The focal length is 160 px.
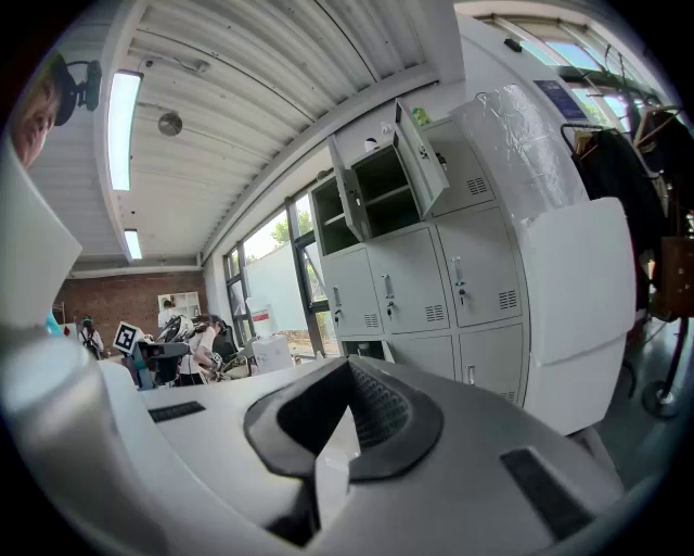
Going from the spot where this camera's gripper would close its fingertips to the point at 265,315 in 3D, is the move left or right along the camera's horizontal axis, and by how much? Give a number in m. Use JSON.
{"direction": "left", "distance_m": 0.863}

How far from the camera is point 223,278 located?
10.933 ft

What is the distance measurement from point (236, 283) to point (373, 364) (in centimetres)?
392.4

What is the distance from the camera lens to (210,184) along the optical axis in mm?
1627

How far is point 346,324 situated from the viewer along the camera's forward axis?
845mm

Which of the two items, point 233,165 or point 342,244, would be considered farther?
point 233,165

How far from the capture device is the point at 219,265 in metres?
3.290

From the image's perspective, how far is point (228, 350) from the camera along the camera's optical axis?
7.472 ft

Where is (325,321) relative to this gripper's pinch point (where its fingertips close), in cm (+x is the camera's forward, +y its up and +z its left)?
(185.1, -50.3, 27.1)

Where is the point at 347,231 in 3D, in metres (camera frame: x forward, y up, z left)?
(1.119, 0.314, 0.007)

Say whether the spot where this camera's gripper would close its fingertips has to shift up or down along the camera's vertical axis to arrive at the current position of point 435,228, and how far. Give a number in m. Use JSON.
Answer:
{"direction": "up", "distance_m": 0.246}

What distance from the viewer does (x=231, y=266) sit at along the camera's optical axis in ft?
10.859

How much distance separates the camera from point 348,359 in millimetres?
102

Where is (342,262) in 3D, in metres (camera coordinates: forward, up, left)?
(0.836, 0.074, 0.033)

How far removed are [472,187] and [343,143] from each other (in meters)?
1.327

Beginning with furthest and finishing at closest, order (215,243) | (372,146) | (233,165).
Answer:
(215,243) → (233,165) → (372,146)

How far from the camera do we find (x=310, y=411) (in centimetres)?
6.9

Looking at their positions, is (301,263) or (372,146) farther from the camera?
(301,263)

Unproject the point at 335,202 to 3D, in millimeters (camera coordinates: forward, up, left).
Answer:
(1086, 520, 90)

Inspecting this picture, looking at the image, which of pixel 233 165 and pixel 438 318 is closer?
pixel 438 318

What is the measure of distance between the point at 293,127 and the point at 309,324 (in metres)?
2.235

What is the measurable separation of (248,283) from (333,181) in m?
2.843

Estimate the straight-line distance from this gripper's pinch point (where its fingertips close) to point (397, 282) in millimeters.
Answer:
627

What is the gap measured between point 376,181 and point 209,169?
2028mm

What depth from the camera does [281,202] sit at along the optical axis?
7.082 feet

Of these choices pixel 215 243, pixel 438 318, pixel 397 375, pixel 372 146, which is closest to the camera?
pixel 397 375

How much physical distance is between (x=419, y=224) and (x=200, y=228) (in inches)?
147.01
